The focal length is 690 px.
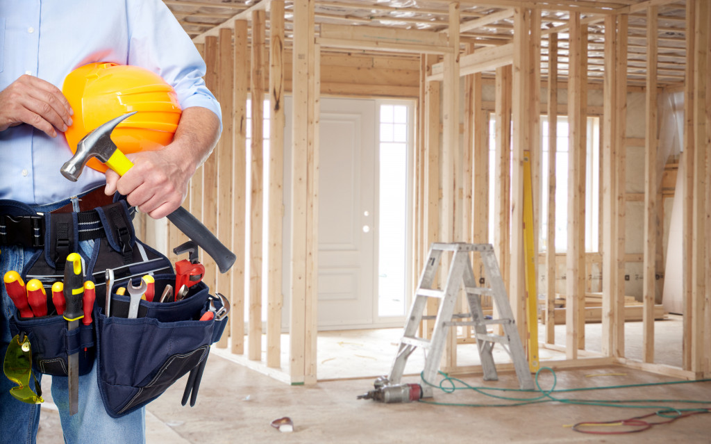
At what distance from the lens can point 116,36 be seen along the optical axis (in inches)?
44.4

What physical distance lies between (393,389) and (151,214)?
3.74m

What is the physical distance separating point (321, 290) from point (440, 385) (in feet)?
8.67

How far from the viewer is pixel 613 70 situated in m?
5.74

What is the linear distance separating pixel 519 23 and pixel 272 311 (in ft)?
9.67

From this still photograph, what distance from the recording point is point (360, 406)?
446 cm

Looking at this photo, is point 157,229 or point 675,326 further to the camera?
point 675,326

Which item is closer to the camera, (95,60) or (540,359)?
(95,60)

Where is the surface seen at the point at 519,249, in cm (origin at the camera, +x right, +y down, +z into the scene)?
(129, 22, 544)

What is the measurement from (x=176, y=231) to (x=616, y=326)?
3915 millimetres

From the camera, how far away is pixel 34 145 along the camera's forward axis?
3.45 ft

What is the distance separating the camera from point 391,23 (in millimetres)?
6625

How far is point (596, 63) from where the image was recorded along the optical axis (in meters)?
8.25

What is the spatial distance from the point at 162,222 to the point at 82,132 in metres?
5.71

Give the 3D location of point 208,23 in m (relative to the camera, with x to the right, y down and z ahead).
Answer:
(-1.32, -1.79, 6.24)

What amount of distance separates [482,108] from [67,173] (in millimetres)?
7940

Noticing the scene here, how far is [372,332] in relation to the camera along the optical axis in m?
7.41

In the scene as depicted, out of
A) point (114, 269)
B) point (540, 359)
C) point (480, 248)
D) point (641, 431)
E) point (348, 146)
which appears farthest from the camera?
point (348, 146)

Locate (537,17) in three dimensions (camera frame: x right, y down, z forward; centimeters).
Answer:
(143, -161, 546)

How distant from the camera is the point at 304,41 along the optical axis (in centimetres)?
494

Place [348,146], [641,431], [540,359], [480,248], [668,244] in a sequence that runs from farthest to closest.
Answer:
[668,244], [348,146], [540,359], [480,248], [641,431]

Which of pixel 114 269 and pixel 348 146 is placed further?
pixel 348 146

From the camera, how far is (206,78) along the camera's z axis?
6.28 meters
